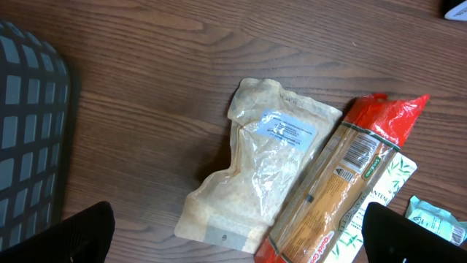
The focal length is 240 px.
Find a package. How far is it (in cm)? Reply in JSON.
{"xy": [282, 123], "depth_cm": 28.3}
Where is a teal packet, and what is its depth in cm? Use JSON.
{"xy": [430, 216], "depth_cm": 33.4}
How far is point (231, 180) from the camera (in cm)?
27.7
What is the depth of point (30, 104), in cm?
20.9
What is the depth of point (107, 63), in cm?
30.5
